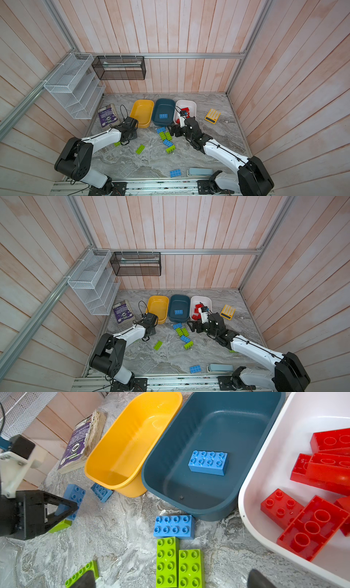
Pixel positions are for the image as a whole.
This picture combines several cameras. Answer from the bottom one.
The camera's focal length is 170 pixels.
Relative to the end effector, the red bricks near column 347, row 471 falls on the right.
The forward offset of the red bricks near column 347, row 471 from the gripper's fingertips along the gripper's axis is 97mm.
